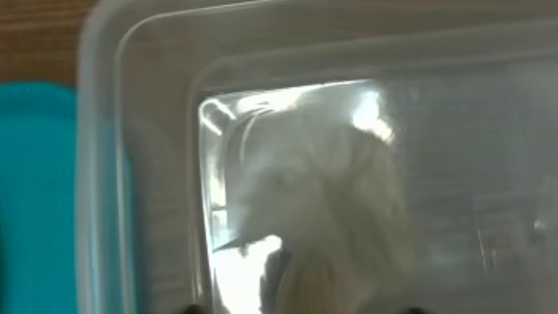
**Question:** Estimate the distance that separates the point at (263, 286) and the point at (460, 68). (Unit: millimeters)
**Answer:** Straight line: 139 mm.

**Question:** Estimate the distance that separates the point at (542, 49) and the point at (509, 225). (Unit: millimeters)
**Answer:** Straight line: 87 mm.

**Question:** Estimate the distance that separates the point at (546, 83) and the point at (73, 5). (Unit: millimeters)
**Answer:** Straight line: 239 mm.

